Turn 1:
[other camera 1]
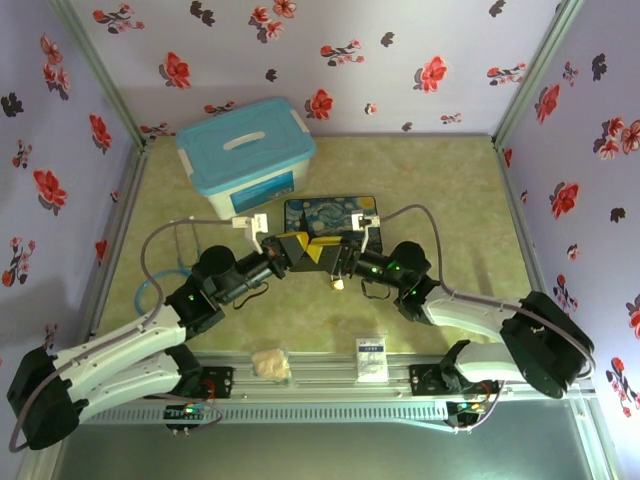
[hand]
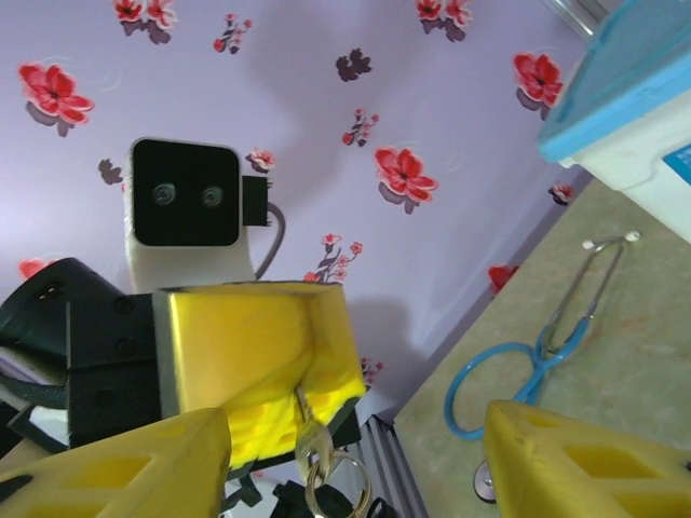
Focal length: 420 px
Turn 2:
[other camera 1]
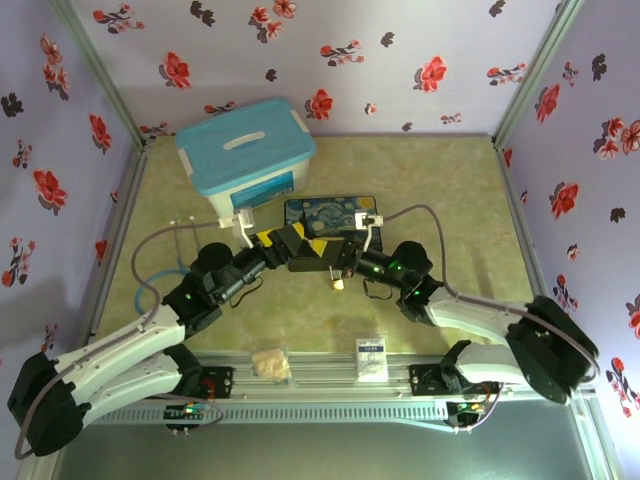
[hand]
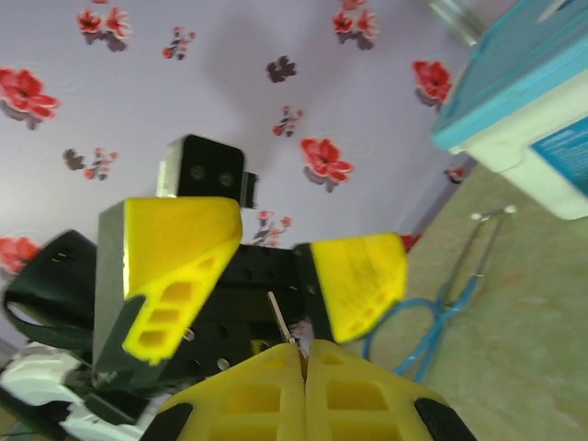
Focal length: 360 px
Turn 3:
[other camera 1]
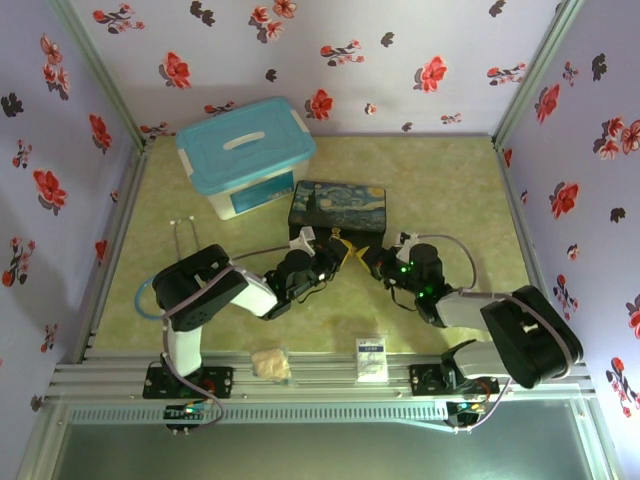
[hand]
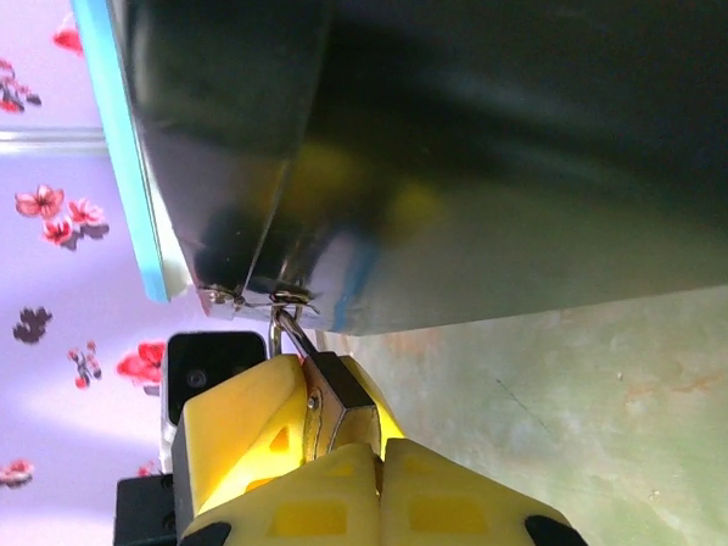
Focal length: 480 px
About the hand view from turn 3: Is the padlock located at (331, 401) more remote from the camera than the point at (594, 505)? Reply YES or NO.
NO

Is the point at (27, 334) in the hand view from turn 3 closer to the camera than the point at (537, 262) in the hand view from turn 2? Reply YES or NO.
NO

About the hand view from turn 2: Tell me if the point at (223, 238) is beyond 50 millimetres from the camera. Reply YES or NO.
YES

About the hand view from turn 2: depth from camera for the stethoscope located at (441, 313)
456 millimetres

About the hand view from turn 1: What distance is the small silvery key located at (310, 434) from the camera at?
100 millimetres

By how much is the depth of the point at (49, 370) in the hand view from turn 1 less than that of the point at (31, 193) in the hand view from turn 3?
563 millimetres

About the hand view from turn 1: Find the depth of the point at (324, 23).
655 millimetres

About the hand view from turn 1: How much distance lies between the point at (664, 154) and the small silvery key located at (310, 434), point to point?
345 millimetres

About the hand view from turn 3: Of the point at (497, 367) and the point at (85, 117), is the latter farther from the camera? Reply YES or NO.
YES

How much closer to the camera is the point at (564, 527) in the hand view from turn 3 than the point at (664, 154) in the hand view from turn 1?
251 millimetres

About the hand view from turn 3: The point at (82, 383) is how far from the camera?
711 millimetres

